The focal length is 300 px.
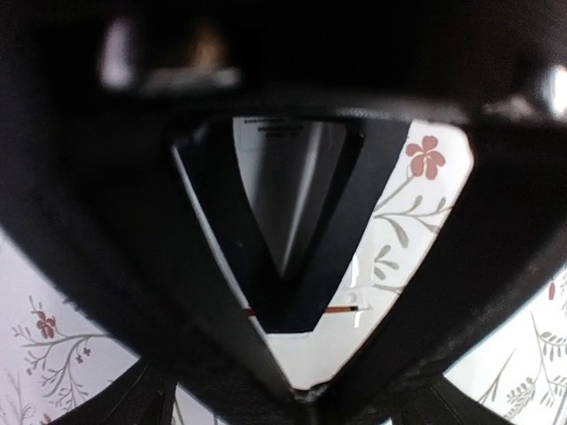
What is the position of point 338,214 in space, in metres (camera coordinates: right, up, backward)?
(0.015, -0.002, -0.077)

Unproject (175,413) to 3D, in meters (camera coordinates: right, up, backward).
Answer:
(-0.041, -0.081, -0.095)

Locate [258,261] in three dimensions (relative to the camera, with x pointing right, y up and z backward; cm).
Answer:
(-0.6, -1.4, -7.7)

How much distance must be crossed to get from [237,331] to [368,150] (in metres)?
0.057

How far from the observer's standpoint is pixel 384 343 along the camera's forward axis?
0.124ft

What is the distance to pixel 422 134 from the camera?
11.0cm

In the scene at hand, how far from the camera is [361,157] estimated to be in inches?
2.92

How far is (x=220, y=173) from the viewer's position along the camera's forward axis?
2.84 inches

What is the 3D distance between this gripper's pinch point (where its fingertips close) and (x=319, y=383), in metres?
0.018

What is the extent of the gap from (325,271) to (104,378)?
0.333ft

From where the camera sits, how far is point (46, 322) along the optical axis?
0.326 ft

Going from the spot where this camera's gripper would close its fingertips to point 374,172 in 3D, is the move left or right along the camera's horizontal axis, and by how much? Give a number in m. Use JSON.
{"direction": "right", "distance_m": 0.024}

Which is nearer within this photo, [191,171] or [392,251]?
[191,171]

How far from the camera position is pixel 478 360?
0.098 m

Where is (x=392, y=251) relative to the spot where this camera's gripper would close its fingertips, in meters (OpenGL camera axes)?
(0.040, 0.037, -0.011)

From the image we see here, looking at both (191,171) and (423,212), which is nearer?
(191,171)

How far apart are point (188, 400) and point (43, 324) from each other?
73mm

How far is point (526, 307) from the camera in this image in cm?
10.0

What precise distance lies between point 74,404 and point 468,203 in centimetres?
15.9

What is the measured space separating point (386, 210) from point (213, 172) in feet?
0.215

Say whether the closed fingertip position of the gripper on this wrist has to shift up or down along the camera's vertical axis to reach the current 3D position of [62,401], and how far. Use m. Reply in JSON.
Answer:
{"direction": "down", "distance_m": 0.037}

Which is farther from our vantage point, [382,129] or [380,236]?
[380,236]

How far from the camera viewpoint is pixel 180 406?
3.77 inches

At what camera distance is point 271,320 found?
82 mm

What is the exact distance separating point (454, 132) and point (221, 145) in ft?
0.318
